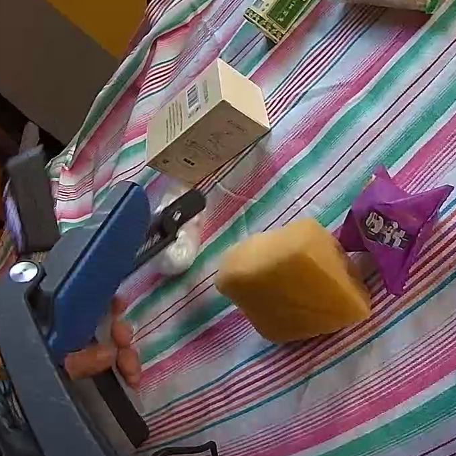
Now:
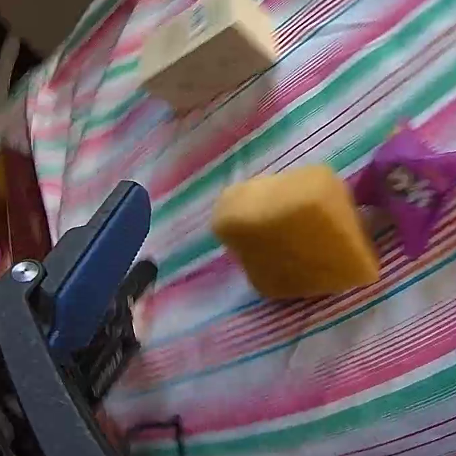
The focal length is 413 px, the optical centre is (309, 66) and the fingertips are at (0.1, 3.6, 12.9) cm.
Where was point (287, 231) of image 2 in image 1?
[281, 281]
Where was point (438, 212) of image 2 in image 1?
[414, 251]
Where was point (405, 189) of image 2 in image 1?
[380, 232]
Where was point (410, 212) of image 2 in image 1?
[388, 253]
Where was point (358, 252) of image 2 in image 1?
[348, 294]
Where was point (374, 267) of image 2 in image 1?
[366, 306]
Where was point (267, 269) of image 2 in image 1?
[271, 316]
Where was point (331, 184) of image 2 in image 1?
[316, 235]
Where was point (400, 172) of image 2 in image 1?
[374, 217]
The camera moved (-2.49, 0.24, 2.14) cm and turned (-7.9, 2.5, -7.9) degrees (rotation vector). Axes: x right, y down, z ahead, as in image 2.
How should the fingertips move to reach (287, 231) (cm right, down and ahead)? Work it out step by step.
In image 1: (281, 281)
Lens distortion: too large to triangulate
Depth ~ 16.6 cm
Right of the camera ~ -0.9 cm
Down from the camera ~ 7.0 cm
Offset = (right, down, depth) - fingertips = (-0.9, 7.0, 16.6) - (0.1, 3.6, 12.9) = (-1.0, 3.4, 3.7) cm
If I closed now, would that point be between the fingertips? no
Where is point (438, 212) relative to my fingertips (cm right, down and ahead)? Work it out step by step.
In image 1: (414, 251)
Lens distortion: noticeable, but triangulation still works here
With the camera's turn undone = (414, 251) rotated by (7.9, -2.5, 7.9) degrees = (369, 196)
Disparity in x = 369 - 438 = -69 px
Pixels from centre = 369 - 309 = 60 px
Depth = (focal length * move right - pixels from centre * move ahead) / disparity = (413 * (-2.49) - 60 * 2.14) / (-69) = (-1028.37 - 128.4) / (-69) = -1156.77 / (-69) = 16.8 cm
Right of the camera ~ 5.7 cm
Down from the camera ~ 6.5 cm
Offset = (right, down, depth) - fingertips = (5.7, 6.5, 16.8) - (0.1, 3.6, 12.9) = (5.6, 2.9, 3.9) cm
If I closed now, would that point be between the fingertips? no
